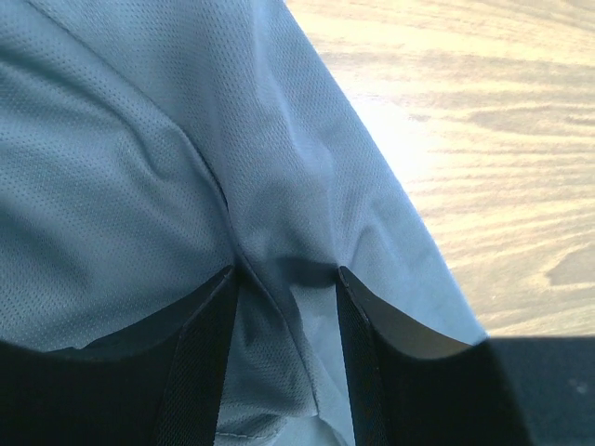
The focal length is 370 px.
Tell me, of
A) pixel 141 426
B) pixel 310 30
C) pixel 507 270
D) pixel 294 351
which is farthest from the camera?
pixel 507 270

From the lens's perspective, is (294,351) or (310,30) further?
(294,351)

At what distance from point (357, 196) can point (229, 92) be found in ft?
0.237

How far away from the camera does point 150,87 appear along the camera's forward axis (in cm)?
12.4

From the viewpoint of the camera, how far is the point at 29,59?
0.110 metres

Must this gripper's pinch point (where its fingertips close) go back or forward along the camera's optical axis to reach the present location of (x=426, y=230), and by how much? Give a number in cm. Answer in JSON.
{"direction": "forward", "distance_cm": 3.6}

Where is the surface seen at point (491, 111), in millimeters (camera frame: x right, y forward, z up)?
(98, 186, 59)

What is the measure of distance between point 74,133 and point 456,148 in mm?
167

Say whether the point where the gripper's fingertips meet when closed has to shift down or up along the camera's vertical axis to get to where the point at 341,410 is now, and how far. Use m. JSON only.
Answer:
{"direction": "down", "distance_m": 0.072}

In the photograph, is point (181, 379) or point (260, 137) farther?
point (260, 137)

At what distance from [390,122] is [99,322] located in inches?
5.78

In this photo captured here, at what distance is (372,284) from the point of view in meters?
0.179

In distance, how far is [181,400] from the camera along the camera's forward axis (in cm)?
8.1

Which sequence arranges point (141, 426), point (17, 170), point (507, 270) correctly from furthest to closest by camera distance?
point (507, 270), point (17, 170), point (141, 426)

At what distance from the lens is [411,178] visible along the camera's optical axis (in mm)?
177

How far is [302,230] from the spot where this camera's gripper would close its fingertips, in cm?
1.9

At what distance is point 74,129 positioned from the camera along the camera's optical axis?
0.119m

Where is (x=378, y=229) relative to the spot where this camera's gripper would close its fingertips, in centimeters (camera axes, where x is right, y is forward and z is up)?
(4.4, 2.7, 1.8)

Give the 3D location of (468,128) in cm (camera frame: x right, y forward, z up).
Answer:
(8.5, 18.3, 5.0)

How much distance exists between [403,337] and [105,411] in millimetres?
56

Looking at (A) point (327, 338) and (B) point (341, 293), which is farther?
(A) point (327, 338)

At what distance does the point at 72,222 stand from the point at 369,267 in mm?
126

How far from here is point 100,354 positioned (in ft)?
0.202

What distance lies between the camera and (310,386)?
17.1cm

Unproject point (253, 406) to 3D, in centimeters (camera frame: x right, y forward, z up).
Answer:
(-2.1, 16.3, -8.1)

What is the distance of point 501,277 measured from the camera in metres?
0.218

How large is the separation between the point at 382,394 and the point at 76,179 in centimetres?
11.6
